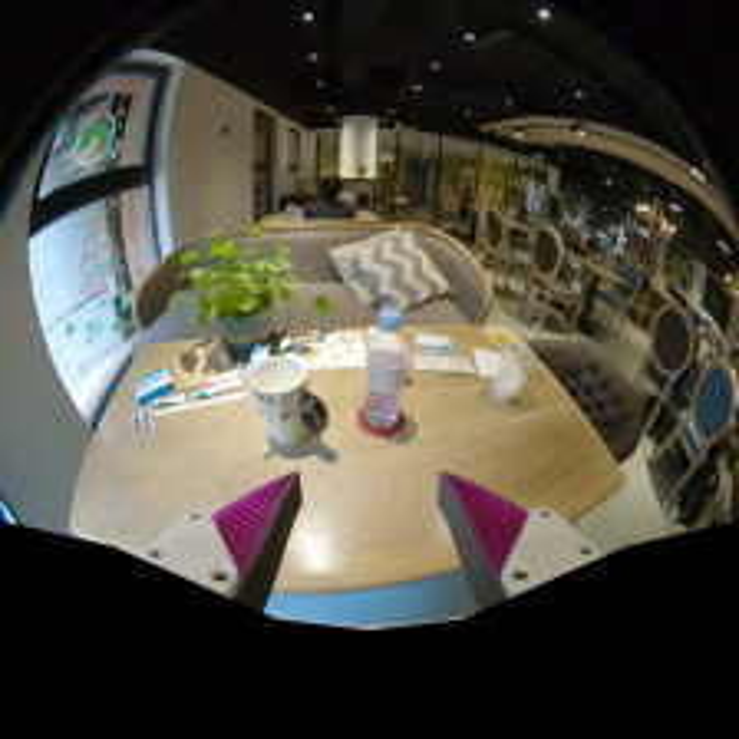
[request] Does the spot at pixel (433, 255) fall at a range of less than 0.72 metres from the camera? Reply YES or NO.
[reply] NO
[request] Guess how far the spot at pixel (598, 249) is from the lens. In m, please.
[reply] approx. 2.44 metres
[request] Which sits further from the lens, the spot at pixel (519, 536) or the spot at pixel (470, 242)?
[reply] the spot at pixel (470, 242)
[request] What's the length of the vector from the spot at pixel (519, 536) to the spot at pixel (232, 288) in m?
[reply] approx. 0.63 metres
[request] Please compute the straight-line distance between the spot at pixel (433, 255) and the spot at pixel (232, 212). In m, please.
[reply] approx. 2.26 metres
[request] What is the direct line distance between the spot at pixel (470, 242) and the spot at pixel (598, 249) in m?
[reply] approx. 3.28 metres
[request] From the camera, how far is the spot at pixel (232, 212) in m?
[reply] approx. 2.43 metres
